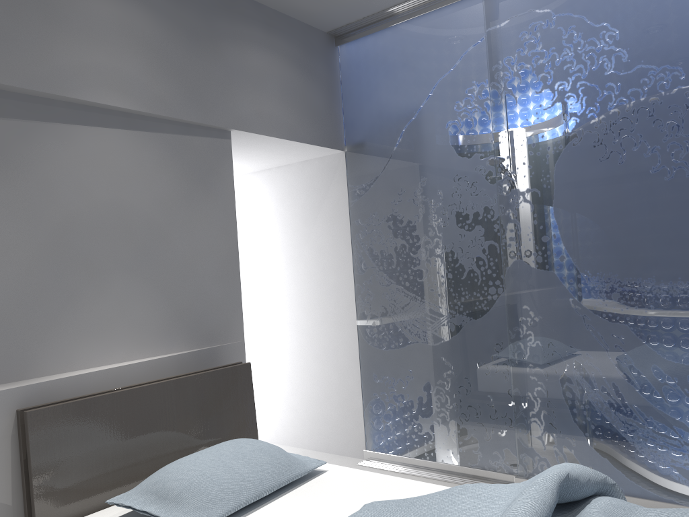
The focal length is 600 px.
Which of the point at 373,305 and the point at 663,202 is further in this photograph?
the point at 373,305

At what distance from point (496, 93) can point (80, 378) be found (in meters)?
2.43

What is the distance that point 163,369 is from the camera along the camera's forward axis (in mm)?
2650

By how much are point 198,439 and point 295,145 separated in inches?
71.8

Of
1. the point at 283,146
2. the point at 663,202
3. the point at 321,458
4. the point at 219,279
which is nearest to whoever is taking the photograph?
the point at 663,202

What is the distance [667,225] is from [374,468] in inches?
84.9

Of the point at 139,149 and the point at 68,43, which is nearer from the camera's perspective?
the point at 68,43

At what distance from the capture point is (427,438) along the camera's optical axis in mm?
3526

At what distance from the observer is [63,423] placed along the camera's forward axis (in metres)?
2.13

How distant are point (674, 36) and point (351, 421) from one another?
2794 mm

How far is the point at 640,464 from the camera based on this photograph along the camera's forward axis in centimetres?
278

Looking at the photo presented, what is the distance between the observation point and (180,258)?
2.83m

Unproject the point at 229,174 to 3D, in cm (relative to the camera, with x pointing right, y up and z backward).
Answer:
(-60, 44, -310)

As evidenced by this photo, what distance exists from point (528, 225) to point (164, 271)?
1.83 m

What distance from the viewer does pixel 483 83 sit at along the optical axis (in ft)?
10.6

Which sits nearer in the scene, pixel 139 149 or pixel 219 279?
pixel 139 149

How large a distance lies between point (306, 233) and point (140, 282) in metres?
1.61

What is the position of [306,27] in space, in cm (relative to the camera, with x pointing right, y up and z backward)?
(-23, 141, -365)

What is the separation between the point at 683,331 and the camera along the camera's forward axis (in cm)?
265

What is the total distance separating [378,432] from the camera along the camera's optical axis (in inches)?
148

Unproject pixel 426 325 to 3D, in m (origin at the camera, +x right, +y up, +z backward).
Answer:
(0.48, -0.39, -3.51)

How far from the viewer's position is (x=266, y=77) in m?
3.33

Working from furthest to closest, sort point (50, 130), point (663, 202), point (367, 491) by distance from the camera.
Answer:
point (663, 202)
point (50, 130)
point (367, 491)
